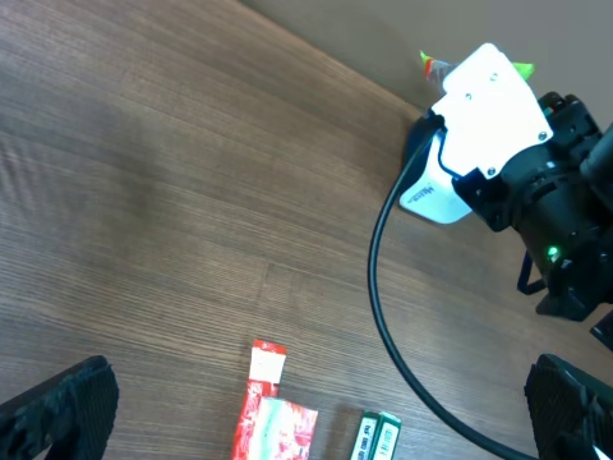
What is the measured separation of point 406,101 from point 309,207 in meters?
0.233

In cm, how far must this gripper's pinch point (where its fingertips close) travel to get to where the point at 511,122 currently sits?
24.3

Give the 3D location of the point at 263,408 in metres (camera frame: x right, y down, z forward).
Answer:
(-0.033, 0.138, 0.321)

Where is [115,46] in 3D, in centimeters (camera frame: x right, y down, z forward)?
(-17.5, -16.8, 38.6)

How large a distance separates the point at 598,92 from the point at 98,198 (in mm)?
564

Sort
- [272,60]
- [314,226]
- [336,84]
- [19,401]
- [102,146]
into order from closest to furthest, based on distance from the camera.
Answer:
[19,401]
[102,146]
[314,226]
[272,60]
[336,84]

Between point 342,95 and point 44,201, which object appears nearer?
point 44,201

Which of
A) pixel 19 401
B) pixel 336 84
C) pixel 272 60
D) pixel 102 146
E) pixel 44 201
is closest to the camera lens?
pixel 19 401

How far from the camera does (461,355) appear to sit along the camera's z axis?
47.1 cm

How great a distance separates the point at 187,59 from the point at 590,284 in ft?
1.289

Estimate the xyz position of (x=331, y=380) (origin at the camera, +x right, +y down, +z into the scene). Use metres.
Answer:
(0.024, 0.141, 0.389)

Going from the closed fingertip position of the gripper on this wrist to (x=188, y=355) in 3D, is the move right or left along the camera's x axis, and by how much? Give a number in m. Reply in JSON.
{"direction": "left", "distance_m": 0.098}

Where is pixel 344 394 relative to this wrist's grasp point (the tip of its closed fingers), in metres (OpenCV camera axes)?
(0.033, 0.122, 0.295)

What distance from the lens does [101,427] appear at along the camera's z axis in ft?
0.302

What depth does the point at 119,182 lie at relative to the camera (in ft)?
1.160

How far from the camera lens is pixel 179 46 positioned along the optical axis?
418 mm

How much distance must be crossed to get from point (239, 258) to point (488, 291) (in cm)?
33.1

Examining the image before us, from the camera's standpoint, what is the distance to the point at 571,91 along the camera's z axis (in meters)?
0.494

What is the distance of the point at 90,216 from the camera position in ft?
1.100

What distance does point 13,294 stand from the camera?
29.8 centimetres

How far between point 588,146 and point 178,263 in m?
0.321

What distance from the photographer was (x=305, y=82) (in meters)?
0.481

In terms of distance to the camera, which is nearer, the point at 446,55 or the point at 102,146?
the point at 102,146

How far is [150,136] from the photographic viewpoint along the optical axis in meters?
0.377

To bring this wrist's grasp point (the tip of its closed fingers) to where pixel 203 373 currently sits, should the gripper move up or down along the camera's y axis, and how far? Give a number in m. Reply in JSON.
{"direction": "down", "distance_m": 0.083}

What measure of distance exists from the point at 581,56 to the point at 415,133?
0.655ft

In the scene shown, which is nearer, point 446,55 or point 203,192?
point 203,192
